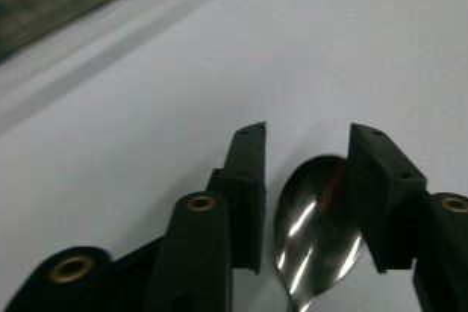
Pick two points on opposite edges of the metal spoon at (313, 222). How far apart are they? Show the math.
Real span: about 4.2 cm
Opposite edges: (301, 165), (327, 288)
Span in the image = sqrt((327 - 301)^2 + (288 - 165)^2) = 126 px
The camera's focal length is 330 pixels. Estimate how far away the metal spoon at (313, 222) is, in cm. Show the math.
Depth = focal length * real span / span in the image = 330 * 4.2 / 126 = 11.0 cm
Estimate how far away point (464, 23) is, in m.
0.20
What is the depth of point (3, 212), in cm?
12.1
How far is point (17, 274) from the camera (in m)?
0.11
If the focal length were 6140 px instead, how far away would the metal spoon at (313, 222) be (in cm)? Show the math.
Depth = focal length * real span / span in the image = 6140 * 4.2 / 126 = 204.7 cm
